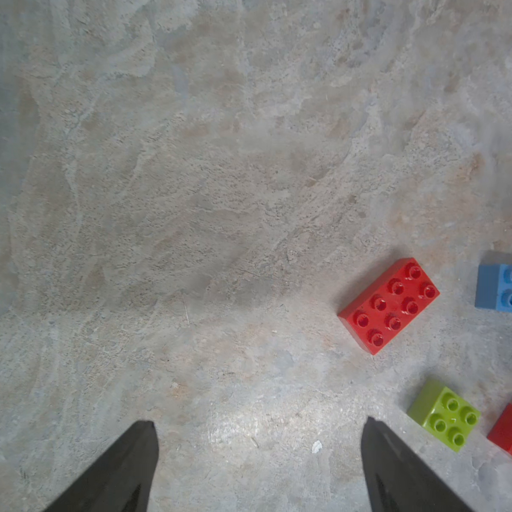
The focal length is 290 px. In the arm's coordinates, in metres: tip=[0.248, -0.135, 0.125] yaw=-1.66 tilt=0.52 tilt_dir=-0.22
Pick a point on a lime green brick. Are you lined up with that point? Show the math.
Lime green brick: at (441, 411)
Where the gripper would land: (250, 351)
Error right in the picture ≈ 0.132 m
Error up in the picture ≈ -0.037 m
Picture right, in the arm's axes = (cos(yaw), sin(yaw)) = (cos(-1.66), sin(-1.66)) = (-0.089, -0.996)
Picture up, in the arm's axes = (-sin(yaw), cos(yaw)) = (0.996, -0.089)
Move = error right × picture right + error up × picture up = 0.132 × (-0.089, -0.996) + (-0.037) × (0.996, -0.089) = (-0.049, -0.128) m
New position = tip + move = (0.248, -0.135) + (-0.049, -0.128) = (0.199, -0.263) m
Distance to move = √((-0.049)² + (-0.128)²) = 0.137 m
Lined up (within 0.02 m)? 0.137 ≥ 0.02, so no
